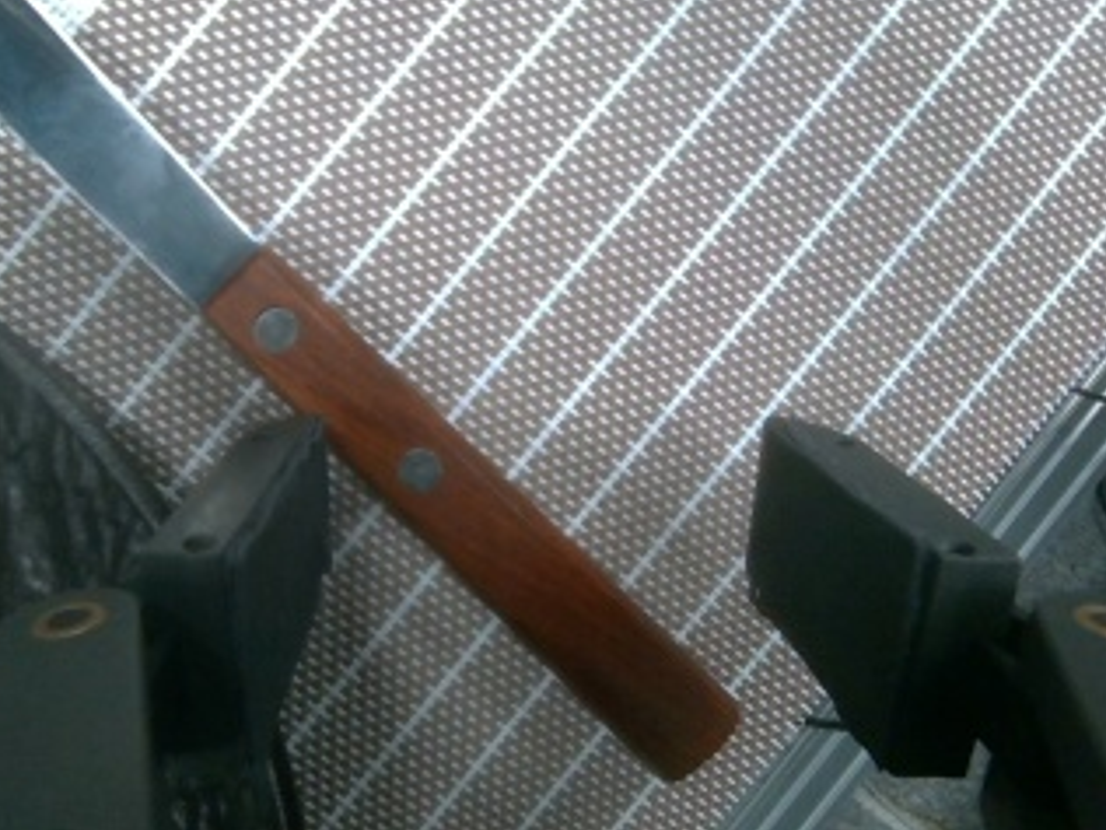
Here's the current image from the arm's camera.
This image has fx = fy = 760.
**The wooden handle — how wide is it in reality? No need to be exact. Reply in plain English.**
14 millimeters, roughly.

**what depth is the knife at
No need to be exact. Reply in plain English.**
Looks like 112 millimeters.

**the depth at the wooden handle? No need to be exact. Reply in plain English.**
113 millimeters.

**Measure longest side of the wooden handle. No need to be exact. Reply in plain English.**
Around 99 millimeters, longest side.

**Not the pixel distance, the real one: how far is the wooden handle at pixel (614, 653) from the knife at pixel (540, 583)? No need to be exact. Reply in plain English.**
That's roughly 16 millimeters.

